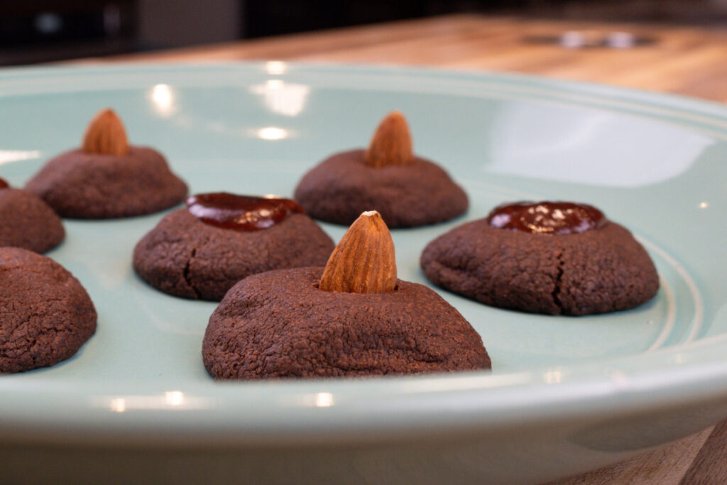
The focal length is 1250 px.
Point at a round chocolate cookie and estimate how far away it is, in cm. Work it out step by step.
Position in the image: (335, 331)
Endpoints: (209, 327), (481, 339)
Size in pixels = sqrt((481 - 209)^2 + (339 - 327)^2) = 272 px
True size: about 4.6 cm
Depth = focal length * true size / size in pixels = 1250 * 4.6 / 272 = 21.1 cm
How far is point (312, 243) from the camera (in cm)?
26.3
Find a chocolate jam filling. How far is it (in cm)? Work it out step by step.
Position in the image: (547, 217)
Endpoints: (487, 216), (605, 219)
Size in pixels = sqrt((605 - 487)^2 + (219 - 216)^2) = 118 px
True size: about 2.5 cm
Depth = focal length * true size / size in pixels = 1250 * 2.5 / 118 = 26.5 cm
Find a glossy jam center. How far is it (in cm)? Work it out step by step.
Position in the image: (241, 211)
Endpoints: (187, 208), (302, 212)
Size in pixels = sqrt((302 - 187)^2 + (212 - 208)^2) = 115 px
True size: about 2.4 cm
Depth = focal length * true size / size in pixels = 1250 * 2.4 / 115 = 26.1 cm
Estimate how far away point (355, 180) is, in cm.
29.6
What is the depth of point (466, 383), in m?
0.154
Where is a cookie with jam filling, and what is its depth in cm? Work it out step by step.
Position in the image: (544, 260)
Endpoints: (422, 251), (656, 271)
Size in pixels = sqrt((656 - 422)^2 + (271 - 251)^2) = 235 px
True size: about 4.7 cm
Depth = focal length * true size / size in pixels = 1250 * 4.7 / 235 = 25.0 cm
